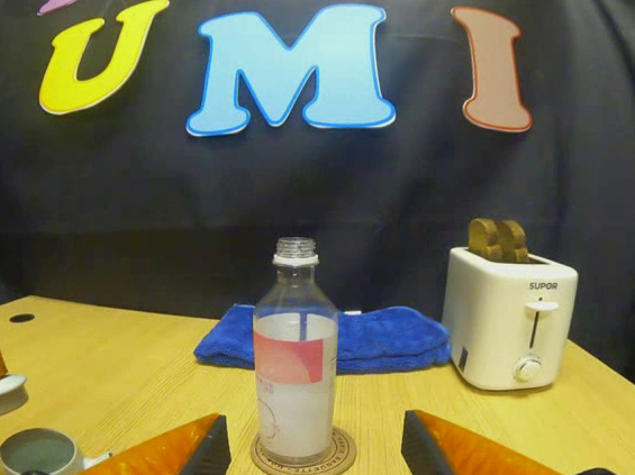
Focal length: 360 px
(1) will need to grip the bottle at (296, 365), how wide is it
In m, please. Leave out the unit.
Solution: 0.05
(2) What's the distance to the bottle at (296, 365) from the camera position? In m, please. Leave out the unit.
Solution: 0.21
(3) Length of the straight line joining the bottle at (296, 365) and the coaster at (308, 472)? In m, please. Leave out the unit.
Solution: 0.11
